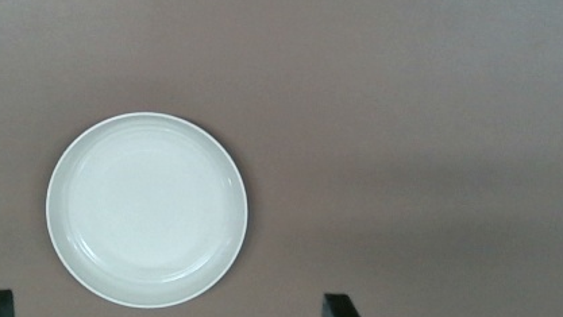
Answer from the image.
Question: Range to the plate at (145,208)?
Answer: 533 mm

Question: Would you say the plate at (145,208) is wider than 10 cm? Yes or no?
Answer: Yes

